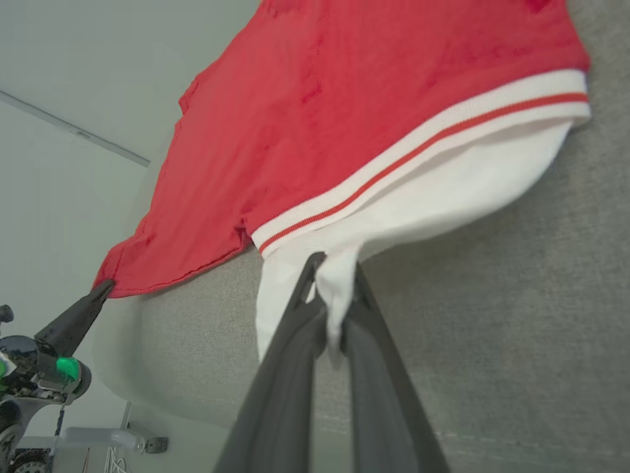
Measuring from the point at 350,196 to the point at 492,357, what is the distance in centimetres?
7.7

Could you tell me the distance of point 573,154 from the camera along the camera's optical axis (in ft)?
0.30

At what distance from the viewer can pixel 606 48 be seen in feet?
0.29

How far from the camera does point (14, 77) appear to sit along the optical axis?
0.91m

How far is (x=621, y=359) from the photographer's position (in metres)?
0.08

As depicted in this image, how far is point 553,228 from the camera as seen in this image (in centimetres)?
9.4

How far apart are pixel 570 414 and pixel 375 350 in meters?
0.07

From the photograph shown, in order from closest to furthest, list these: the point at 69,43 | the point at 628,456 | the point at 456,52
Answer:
the point at 628,456
the point at 456,52
the point at 69,43

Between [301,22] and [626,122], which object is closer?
[626,122]

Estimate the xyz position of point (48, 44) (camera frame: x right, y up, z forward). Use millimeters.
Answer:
(-682, 493, 806)

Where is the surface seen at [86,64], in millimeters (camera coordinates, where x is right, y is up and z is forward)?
(-614, 463, 856)

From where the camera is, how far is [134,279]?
1.153 feet

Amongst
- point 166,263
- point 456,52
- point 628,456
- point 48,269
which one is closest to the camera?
point 628,456

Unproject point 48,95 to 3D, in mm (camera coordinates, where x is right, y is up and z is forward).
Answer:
(-812, 430, 969)

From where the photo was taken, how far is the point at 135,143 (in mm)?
1152

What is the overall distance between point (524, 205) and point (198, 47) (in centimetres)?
89.9

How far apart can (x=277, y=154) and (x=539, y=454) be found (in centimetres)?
17.8

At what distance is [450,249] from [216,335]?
7.17 inches

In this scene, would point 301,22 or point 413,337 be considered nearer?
point 413,337

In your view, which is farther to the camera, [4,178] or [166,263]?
[4,178]

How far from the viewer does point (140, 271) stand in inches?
13.77

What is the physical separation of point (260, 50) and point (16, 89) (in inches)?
45.04

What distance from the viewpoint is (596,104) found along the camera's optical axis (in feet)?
0.29
